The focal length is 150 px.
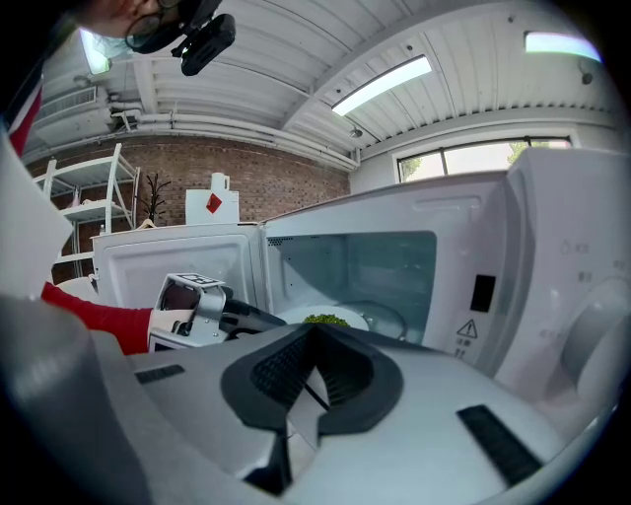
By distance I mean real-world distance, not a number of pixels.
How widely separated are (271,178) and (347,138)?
1.655 m

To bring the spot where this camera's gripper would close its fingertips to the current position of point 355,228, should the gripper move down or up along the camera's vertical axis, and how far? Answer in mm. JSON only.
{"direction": "up", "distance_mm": 70}

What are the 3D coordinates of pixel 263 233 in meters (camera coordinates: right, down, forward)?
(-0.100, -0.031, 0.276)

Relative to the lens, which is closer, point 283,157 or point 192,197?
point 192,197

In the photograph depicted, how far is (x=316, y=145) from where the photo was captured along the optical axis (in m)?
2.135

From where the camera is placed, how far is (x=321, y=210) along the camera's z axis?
0.144 m

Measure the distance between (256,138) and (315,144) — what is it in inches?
35.42

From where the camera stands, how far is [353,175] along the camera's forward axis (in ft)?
10.420

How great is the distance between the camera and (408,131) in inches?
77.87

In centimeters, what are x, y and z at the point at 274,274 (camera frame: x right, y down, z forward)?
(-8.3, 5.1, 29.3)

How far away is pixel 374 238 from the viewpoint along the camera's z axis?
1.237ft

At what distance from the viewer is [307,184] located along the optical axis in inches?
101.23

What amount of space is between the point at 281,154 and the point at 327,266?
2.527 m

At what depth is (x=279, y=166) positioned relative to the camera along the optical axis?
2220 millimetres

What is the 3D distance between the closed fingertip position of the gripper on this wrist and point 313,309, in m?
0.196

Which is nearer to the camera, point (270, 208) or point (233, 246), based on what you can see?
point (233, 246)

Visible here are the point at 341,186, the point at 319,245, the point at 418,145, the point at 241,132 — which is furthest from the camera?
the point at 341,186

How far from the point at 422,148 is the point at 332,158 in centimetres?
166.9

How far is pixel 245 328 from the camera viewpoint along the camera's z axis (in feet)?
0.554

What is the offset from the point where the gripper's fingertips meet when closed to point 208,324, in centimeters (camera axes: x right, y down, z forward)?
(-10.6, 2.6, 2.1)

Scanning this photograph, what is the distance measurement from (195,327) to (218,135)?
2.388 m

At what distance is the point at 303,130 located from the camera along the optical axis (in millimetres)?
2176

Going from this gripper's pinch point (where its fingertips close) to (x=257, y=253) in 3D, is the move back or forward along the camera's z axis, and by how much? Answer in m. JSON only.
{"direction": "forward", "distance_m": 0.169}

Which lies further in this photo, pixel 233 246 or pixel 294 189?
pixel 294 189

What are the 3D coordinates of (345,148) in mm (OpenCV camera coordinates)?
(624, -2136, 2784)

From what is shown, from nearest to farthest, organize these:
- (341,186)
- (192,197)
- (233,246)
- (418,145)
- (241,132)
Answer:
(233,246) → (192,197) → (241,132) → (418,145) → (341,186)

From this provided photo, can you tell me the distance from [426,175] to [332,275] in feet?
9.932
